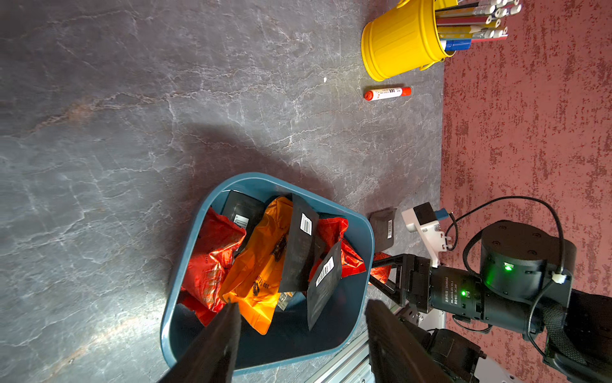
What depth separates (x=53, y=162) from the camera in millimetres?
158

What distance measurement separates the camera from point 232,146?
0.785 feet

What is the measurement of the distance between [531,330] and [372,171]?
277 mm

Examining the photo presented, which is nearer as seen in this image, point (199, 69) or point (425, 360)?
point (425, 360)

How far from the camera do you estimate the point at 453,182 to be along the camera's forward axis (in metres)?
0.644

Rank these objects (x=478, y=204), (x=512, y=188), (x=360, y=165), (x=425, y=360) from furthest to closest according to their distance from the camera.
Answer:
(x=478, y=204) > (x=512, y=188) > (x=360, y=165) > (x=425, y=360)

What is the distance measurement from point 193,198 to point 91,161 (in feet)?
0.262

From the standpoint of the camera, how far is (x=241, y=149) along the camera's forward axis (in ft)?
0.808

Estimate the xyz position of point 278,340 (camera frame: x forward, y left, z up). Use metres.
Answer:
(0.243, 0.028, -0.158)

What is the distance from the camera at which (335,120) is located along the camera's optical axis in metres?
0.338

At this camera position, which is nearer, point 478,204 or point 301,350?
point 301,350

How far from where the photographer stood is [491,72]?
21.73 inches

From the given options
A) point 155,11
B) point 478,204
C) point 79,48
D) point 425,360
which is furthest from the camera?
point 478,204

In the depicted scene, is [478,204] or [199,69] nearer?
[199,69]

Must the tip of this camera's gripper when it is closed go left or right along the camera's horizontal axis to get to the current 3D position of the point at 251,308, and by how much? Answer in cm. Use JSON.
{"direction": "left", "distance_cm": 4.5}

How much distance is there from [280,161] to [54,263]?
0.710 ft

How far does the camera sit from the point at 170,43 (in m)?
0.198

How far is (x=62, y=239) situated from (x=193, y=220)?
0.102 meters

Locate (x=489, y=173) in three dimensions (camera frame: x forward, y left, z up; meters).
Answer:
(0.577, -0.501, 0.042)

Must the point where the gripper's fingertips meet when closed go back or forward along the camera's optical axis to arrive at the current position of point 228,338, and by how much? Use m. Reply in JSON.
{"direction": "back", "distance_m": 0.017}

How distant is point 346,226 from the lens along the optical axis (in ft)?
0.988

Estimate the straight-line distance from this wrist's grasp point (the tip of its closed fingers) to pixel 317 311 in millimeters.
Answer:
204

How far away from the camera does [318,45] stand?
0.307 metres

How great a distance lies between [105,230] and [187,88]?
5.41 inches

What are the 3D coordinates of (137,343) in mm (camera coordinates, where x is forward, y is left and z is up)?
(196, 152, -131)

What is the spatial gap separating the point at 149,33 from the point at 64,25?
0.053 m

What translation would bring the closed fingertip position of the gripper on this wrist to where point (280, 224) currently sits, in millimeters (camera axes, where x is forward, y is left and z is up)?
(159, 28, 13)
